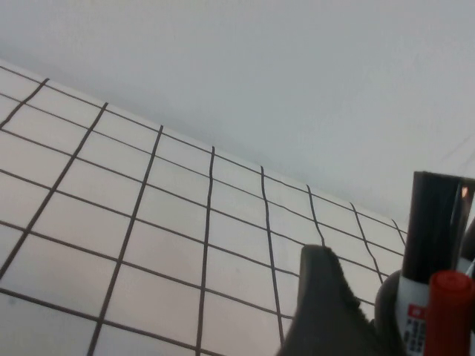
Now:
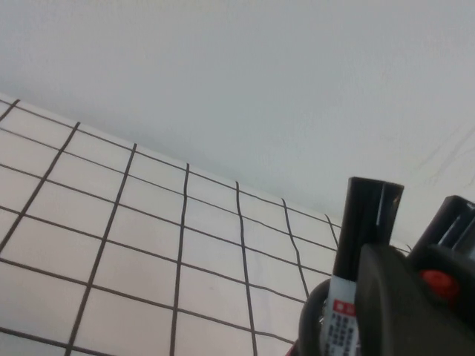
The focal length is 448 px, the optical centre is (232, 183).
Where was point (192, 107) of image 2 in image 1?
[220, 90]
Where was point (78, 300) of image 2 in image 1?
[109, 275]
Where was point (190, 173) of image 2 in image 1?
[215, 156]
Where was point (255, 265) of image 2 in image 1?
[281, 250]
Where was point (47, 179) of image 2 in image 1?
[77, 156]
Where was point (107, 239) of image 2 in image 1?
[135, 218]
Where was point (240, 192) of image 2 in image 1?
[265, 177]
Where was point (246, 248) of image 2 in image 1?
[272, 233]
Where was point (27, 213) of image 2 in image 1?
[58, 189]
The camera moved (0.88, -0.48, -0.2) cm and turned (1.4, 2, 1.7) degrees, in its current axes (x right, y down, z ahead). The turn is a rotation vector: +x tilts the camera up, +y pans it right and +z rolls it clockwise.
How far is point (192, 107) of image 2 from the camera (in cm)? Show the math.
In image 1: (220, 90)
Lens distortion: small
With the camera's turn undone = (220, 90) rotated by (-1.4, -2, -1.7) degrees = (202, 102)
Disparity in x = 202 - 192 = 10 px
Pixels from centre = 202 - 232 = -30 px
Depth = (focal length * move right - pixels from centre * move ahead) / disparity = (448 * 0.88 - (-30) * (-0.2)) / 10 = (394.24 - 6) / 10 = 388.24 / 10 = 38.8 cm
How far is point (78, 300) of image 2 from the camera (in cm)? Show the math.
In image 1: (109, 275)
Lens distortion: small
With the camera's turn undone = (109, 275) rotated by (-1.4, -2, -1.7) degrees = (94, 291)
Disparity in x = 94 - 78 = 16 px
Pixels from centre = 94 - 232 = -138 px
Depth = (focal length * move right - pixels from centre * move ahead) / disparity = (448 * 0.88 - (-138) * (-0.2)) / 16 = (394.24 - 27.6) / 16 = 366.64 / 16 = 22.9 cm
